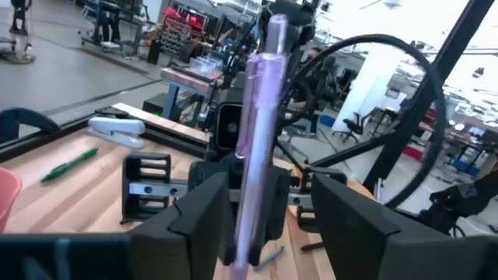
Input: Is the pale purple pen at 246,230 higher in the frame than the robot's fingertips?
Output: no
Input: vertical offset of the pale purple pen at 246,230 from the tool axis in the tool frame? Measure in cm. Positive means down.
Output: 3.4
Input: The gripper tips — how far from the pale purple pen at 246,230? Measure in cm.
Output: 3.8
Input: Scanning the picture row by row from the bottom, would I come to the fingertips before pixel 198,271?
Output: no
